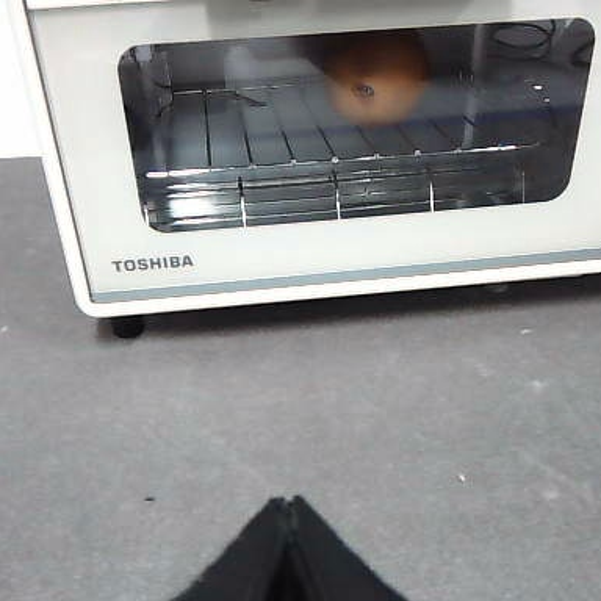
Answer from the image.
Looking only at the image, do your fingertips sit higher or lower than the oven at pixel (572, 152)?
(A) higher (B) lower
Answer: (B)
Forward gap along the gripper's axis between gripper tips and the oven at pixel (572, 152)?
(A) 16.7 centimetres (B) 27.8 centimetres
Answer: (B)
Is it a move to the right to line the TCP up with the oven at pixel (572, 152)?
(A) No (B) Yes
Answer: (B)
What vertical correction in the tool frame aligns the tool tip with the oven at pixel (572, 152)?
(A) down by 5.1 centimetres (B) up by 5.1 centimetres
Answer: (B)
